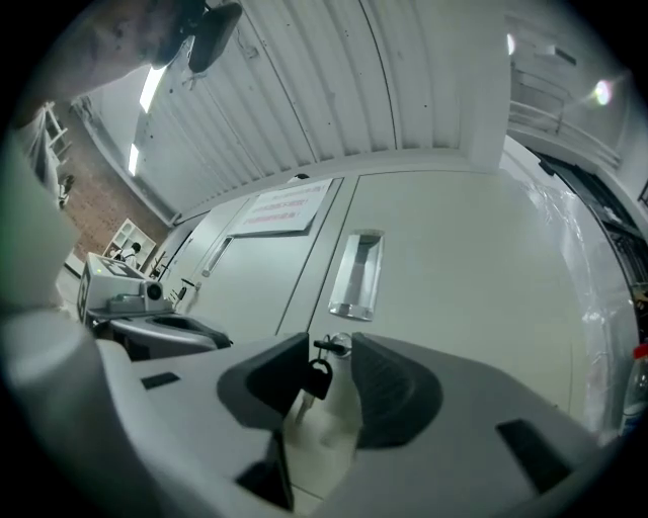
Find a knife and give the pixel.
I don't see the knife anywhere in the frame.
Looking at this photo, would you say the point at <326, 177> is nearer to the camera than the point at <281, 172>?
yes
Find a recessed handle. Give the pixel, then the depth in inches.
<356, 275>, 5.9 inches
